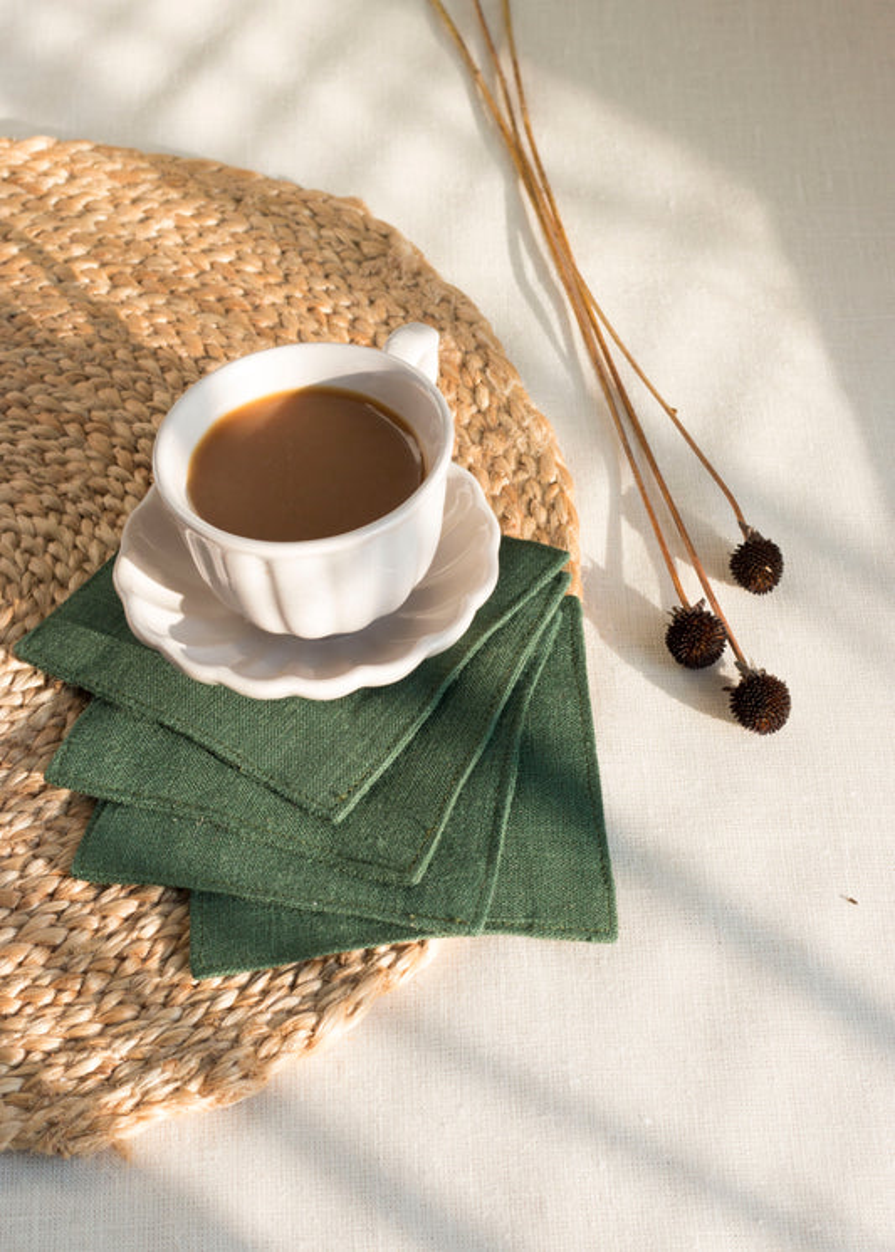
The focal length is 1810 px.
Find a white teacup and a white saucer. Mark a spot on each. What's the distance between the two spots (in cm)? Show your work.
White teacup: at (331, 561), depth ≈ 56.0 cm
White saucer: at (289, 657), depth ≈ 60.7 cm
Difference in the image plane ≈ 3.5 cm
Depth difference = 60.7 - 56.0 = 4.7 cm
Total distance = sqrt(difference in the image plane^2 + depth difference^2) = sqrt(3.5^2 + 4.7^2) = 5.9 cm
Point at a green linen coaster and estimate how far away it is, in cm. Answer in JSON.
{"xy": [293, 724], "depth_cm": 60.9}
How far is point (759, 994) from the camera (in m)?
0.61
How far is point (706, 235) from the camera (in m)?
0.80
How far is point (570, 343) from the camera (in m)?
0.76
